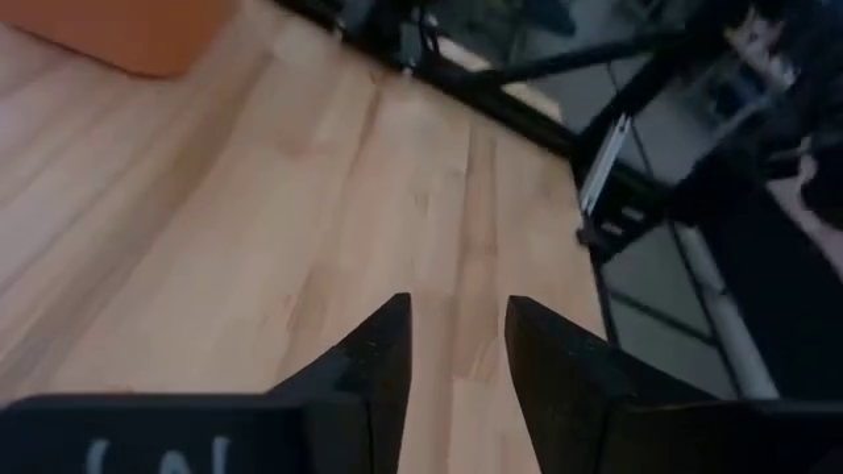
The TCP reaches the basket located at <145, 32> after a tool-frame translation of 24.1 centimeters left, 9.9 centimeters up and 28.8 centimeters forward.
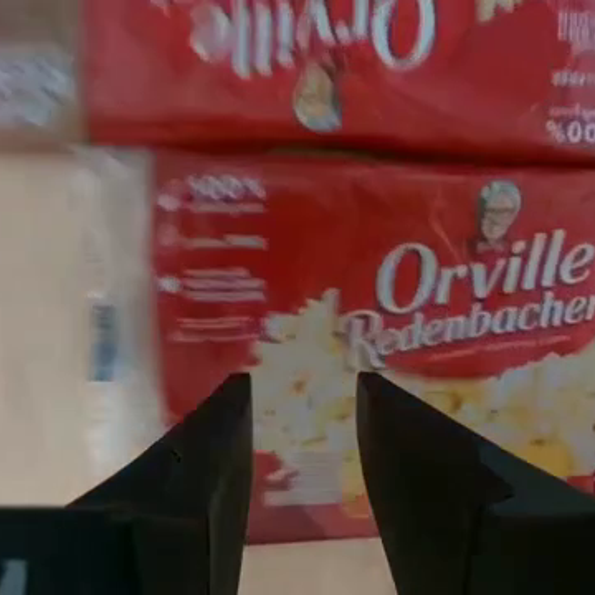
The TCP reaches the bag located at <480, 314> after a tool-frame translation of 4.2 centimeters right, 0.8 centimeters up and 2.2 centimeters forward.
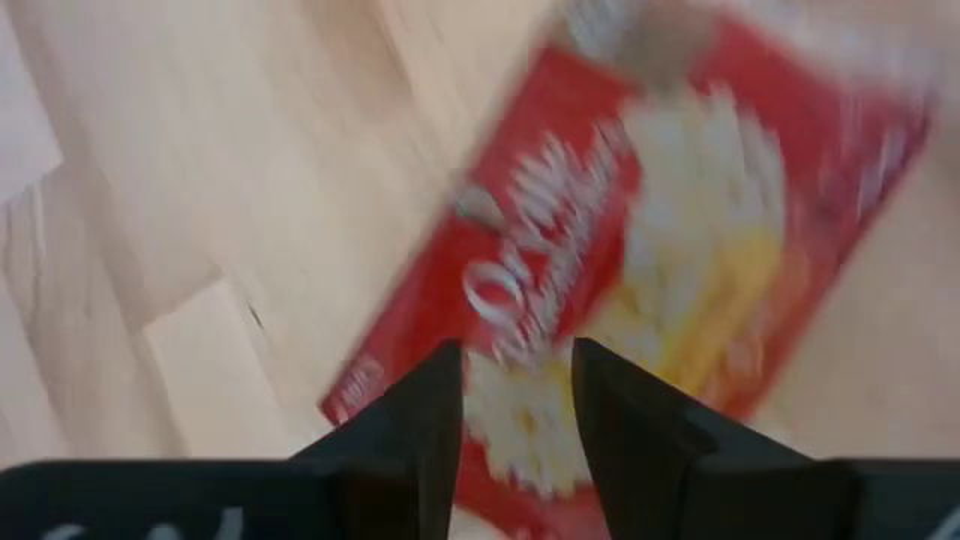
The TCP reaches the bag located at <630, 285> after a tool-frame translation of 3.1 centimeters right, 0.7 centimeters up and 2.5 centimeters forward.
